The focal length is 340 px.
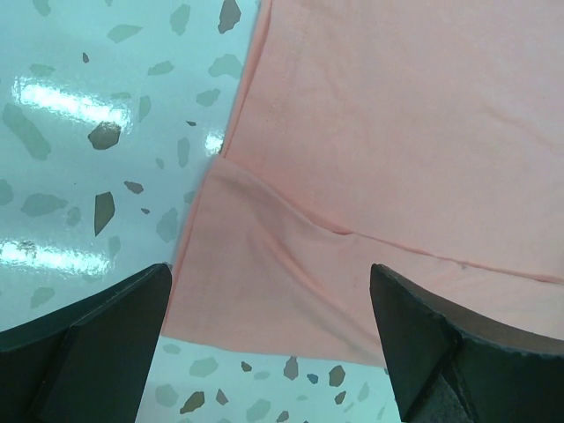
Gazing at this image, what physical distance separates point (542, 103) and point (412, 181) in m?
0.138

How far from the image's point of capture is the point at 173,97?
8.00 inches

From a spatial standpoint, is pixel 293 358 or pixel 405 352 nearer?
pixel 405 352

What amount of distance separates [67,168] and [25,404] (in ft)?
0.530

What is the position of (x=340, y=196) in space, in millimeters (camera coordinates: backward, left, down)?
(-246, -38, -12)

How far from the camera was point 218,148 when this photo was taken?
0.216 meters

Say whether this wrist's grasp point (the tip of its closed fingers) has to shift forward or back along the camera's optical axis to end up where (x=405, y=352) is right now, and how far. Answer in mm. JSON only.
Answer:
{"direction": "back", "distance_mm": 43}

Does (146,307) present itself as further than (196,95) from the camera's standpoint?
No

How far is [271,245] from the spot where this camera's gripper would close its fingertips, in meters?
0.089

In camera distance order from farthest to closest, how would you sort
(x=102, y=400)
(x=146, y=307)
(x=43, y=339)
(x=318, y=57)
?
(x=318, y=57) → (x=146, y=307) → (x=102, y=400) → (x=43, y=339)

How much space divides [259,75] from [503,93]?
0.650 ft

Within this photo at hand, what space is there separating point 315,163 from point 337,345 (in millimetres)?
143

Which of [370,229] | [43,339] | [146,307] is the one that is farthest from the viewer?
[370,229]

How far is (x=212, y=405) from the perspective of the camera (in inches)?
9.70

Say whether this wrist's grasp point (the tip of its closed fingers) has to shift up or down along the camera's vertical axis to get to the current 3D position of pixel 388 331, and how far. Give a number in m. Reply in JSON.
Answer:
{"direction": "down", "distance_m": 0.018}

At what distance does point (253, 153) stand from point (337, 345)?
16.1 cm

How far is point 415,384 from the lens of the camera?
0.098 meters

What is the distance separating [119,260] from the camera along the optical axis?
0.691 feet

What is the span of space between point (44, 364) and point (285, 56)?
203 mm

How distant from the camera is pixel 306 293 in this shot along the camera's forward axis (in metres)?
0.252

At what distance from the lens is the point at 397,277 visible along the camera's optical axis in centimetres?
12.2

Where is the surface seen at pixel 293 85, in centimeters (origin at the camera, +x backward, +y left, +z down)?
(-22.2, -0.3, -8.3)

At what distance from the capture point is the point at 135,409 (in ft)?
0.371

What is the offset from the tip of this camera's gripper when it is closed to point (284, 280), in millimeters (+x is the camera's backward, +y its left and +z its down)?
(-97, -6, 23)

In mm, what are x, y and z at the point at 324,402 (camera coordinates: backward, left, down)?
(-274, -30, 151)

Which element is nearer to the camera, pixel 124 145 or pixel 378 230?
pixel 124 145

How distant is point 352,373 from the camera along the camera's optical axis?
0.908 ft
